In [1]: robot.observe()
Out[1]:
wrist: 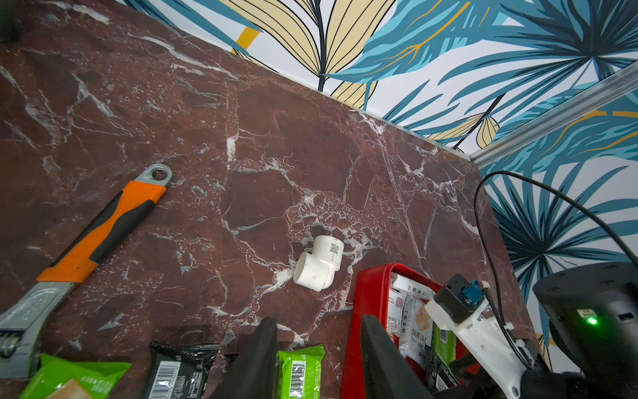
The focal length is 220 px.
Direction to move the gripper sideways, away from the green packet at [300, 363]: right.
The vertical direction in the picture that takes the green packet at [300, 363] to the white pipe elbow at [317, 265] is up.
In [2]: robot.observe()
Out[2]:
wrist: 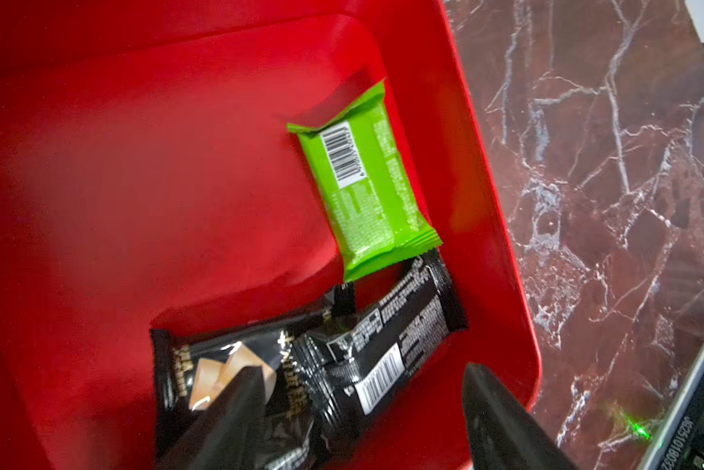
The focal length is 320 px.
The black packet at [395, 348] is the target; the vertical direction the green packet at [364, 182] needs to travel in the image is down.
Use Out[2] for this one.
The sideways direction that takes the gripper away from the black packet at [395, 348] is left.
